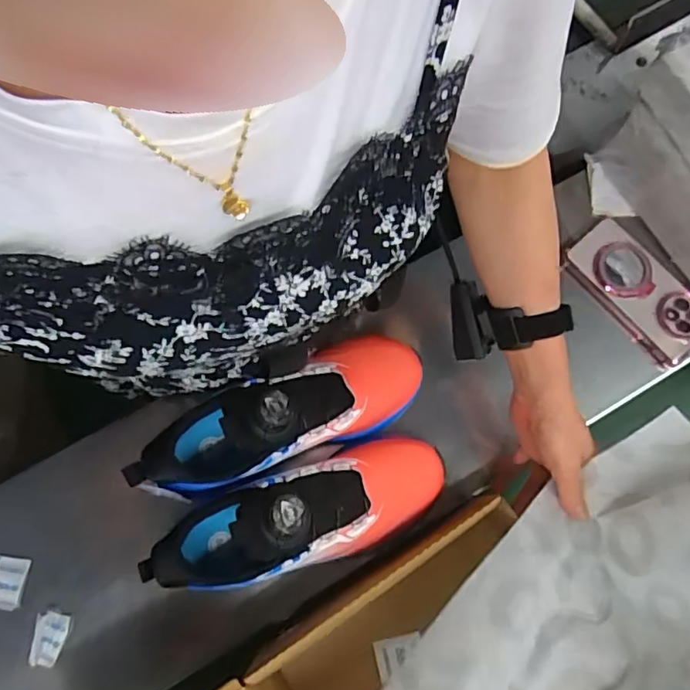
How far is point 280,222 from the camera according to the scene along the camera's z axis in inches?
10.33

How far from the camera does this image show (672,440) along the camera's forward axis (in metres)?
0.443

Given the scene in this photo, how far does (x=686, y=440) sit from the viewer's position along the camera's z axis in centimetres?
44.0

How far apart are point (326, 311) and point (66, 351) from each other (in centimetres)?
13.9

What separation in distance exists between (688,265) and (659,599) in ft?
1.124

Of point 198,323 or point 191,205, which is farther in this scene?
point 198,323

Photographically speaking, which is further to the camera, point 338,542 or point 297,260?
point 338,542

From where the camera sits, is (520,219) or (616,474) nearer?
(520,219)

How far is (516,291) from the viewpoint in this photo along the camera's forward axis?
448 mm

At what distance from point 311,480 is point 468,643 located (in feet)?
0.541

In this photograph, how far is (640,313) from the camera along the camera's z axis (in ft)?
1.960

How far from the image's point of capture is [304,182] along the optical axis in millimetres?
250

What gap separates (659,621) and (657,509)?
8.0 centimetres

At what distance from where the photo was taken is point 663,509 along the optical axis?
42.7 cm

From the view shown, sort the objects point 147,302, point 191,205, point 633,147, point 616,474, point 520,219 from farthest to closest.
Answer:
point 633,147 → point 616,474 → point 520,219 → point 147,302 → point 191,205

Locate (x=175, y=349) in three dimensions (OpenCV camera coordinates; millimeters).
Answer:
(-91, 2, 310)

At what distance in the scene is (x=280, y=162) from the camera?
0.235m

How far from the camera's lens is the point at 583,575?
1.505 ft

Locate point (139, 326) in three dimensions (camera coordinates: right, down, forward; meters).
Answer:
(-0.102, -0.009, 0.286)

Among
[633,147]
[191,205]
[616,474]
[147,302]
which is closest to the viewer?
[191,205]

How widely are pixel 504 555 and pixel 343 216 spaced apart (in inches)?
12.20

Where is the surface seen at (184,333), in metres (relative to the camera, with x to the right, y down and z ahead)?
(-0.084, -0.006, 0.303)

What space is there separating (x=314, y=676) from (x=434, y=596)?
0.134 meters
